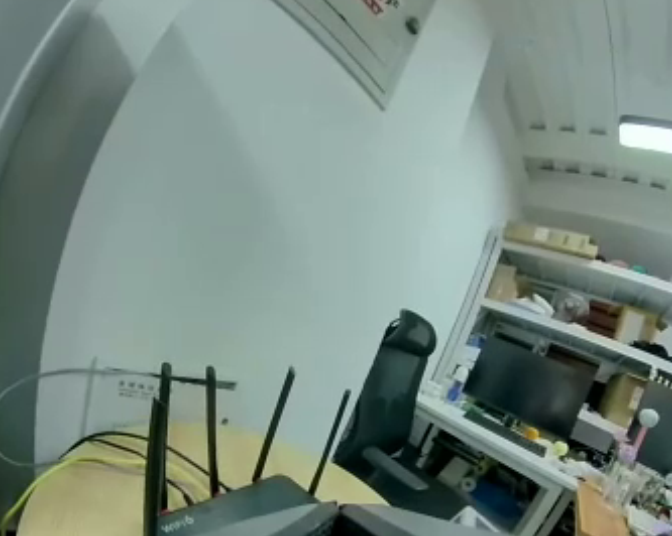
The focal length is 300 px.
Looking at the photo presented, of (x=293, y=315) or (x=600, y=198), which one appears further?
(x=600, y=198)

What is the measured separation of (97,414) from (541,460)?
1.740m

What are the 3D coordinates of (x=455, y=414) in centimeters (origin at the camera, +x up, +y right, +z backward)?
(-73.3, 62.4, -137.7)

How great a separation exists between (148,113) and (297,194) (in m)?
0.345

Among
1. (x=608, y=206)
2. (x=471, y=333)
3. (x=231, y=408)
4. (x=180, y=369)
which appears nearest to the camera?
(x=180, y=369)

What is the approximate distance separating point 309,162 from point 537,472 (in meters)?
1.537

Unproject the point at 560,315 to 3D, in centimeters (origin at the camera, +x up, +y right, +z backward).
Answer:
(-29.4, 178.9, -209.4)

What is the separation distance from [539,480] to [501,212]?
191.8cm

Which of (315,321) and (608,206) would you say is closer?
(315,321)

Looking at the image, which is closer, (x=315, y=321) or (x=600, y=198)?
(x=315, y=321)

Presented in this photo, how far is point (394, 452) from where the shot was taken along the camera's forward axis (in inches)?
50.54

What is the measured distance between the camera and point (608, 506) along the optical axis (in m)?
0.710

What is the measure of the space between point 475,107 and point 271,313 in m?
1.736

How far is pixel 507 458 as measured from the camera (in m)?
1.099

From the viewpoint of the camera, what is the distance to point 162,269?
0.529 meters

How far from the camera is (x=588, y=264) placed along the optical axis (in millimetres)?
1643

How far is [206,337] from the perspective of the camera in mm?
603

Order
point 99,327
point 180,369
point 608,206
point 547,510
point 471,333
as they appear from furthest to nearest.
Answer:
point 608,206 → point 471,333 → point 547,510 → point 180,369 → point 99,327

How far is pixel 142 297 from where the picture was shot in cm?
50.7

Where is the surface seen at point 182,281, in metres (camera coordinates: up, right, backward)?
(-0.016, -0.294, -0.558)

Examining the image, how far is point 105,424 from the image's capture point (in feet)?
1.502

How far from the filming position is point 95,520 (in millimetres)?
221

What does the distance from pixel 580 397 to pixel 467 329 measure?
87.1 cm
